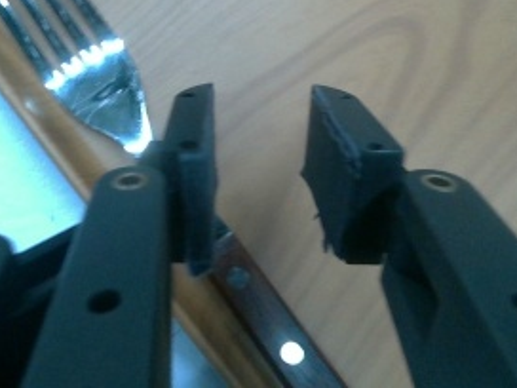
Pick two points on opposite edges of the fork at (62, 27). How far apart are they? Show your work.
Real size: about 2.3 cm
Edges: (26, 55), (91, 6)
Size in the image = sqrt((91 - 26)^2 + (55 - 6)^2) = 81 px
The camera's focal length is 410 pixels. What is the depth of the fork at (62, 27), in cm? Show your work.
Distance = focal length * real size / size in the image = 410 * 2.3 / 81 = 11.6 cm
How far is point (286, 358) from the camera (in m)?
0.12
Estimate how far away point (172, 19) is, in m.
0.12
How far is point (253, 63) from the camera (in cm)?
12.9
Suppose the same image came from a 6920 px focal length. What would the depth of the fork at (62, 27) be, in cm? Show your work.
Distance = focal length * real size / size in the image = 6920 * 2.3 / 81 = 196.5 cm
